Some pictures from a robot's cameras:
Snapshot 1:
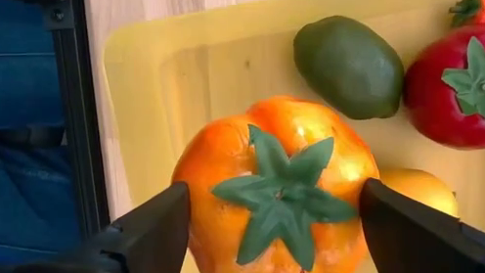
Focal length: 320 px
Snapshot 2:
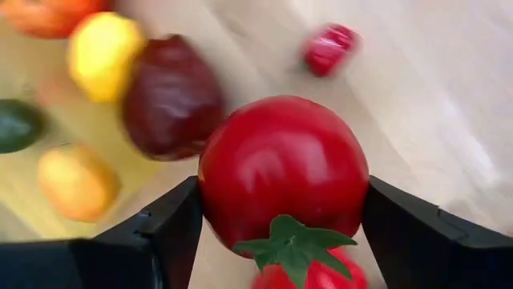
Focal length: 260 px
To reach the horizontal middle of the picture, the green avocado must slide right.
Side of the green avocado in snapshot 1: right.
